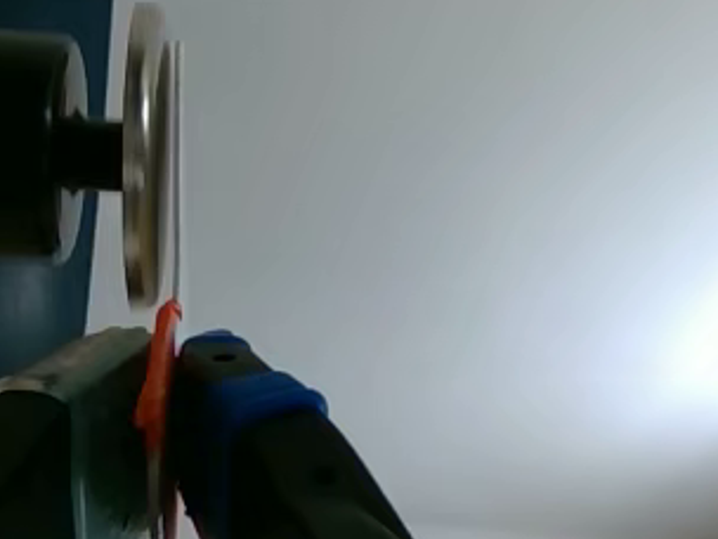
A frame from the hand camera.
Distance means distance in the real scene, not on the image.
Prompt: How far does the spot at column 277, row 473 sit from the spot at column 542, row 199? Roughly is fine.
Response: Estimated: 1.3 metres.

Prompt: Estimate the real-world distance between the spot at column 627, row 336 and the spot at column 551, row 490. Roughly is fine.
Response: About 0.7 metres, straight-line.

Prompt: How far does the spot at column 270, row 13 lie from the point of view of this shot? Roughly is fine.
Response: It's 1.1 metres away.

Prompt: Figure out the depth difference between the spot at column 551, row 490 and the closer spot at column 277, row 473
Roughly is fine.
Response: Looks like 2.2 metres.

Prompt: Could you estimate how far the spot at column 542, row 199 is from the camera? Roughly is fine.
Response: The depth is 1.4 metres.

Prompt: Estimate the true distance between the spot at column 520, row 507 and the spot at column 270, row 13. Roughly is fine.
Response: Looks like 1.6 metres.

